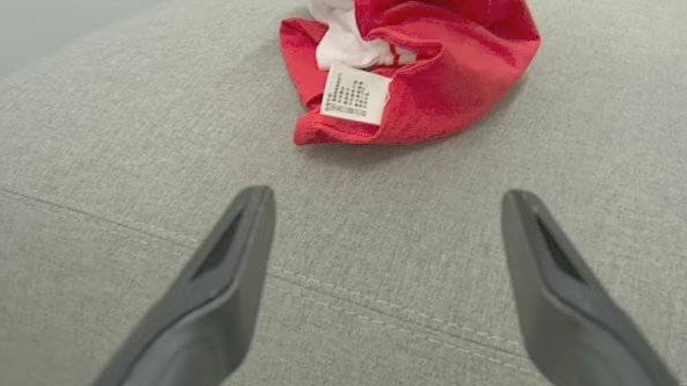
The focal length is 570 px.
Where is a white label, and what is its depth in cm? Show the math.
Location: (356, 92)
Endpoints: (325, 88), (385, 103)
Size in the image = sqrt((385 - 325)**2 + (103 - 88)**2) = 62 px
Real size ~ 3.0 cm
Distance = focal length * real size / size in the image = 570 * 3.0 / 62 = 27.6 cm
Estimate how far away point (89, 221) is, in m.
0.290
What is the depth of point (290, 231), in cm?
27.0
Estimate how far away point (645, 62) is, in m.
0.406
